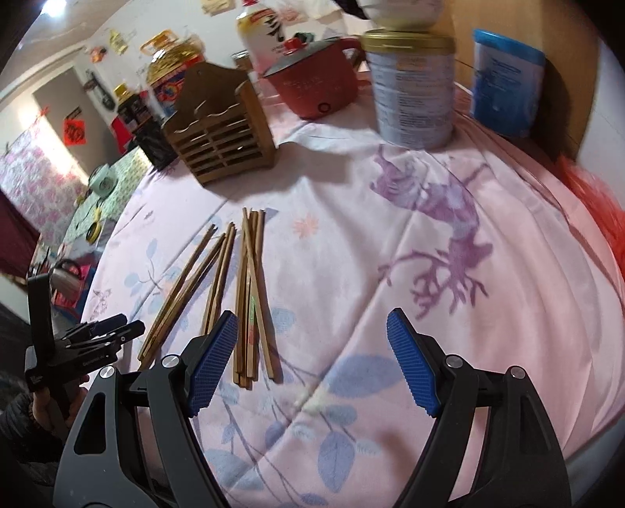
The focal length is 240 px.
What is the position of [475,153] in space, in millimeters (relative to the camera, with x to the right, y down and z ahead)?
(223, -133, 256)

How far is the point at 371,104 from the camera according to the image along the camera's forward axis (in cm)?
38.7

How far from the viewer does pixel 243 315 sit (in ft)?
0.736

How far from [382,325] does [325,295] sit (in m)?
0.060

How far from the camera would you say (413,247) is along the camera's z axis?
0.730ft

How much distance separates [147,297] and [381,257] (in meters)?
0.308

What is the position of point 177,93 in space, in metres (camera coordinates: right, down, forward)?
(-0.331, -0.381, 0.422)

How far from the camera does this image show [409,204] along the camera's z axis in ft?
0.830

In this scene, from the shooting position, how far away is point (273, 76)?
33.4 centimetres

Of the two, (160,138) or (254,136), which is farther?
(160,138)

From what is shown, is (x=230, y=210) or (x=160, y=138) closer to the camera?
(x=230, y=210)

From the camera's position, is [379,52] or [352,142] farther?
[352,142]

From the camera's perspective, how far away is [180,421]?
0.153 feet

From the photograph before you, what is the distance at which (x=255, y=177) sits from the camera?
355 mm

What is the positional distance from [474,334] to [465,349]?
0.047ft

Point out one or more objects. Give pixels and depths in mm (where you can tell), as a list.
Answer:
- gold-lidded tin (410, 86): 231 mm
- blue tub (503, 82)
- slatted wooden utensil holder (222, 144): 319 mm
- red pot (316, 89): 349 mm

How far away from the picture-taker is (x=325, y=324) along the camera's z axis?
203mm

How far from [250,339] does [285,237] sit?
11.9cm
